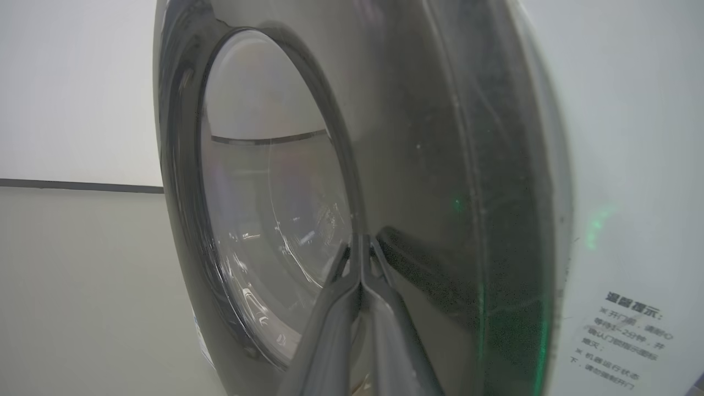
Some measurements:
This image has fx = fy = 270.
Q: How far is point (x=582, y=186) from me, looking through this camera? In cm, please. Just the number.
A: 10.6
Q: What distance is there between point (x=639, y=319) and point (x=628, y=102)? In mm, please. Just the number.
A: 84
